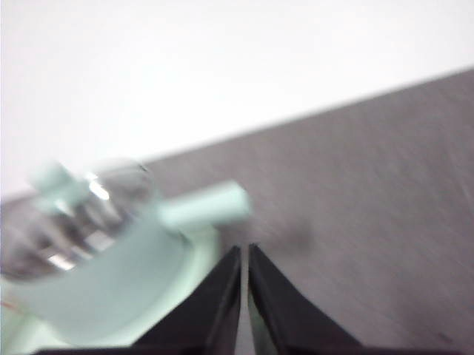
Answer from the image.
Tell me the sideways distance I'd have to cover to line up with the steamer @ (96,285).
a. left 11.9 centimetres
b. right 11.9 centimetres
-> a
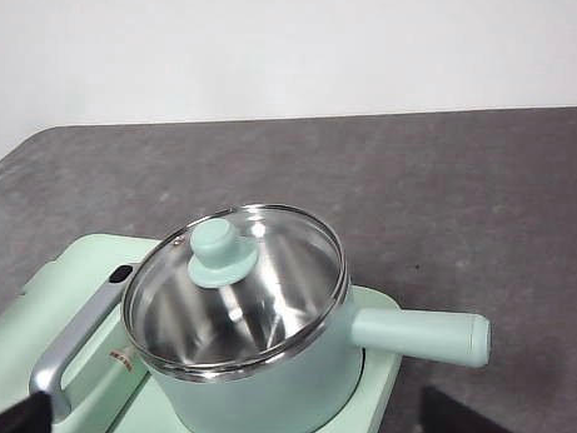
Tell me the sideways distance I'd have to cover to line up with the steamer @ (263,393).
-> Right 1.7 centimetres
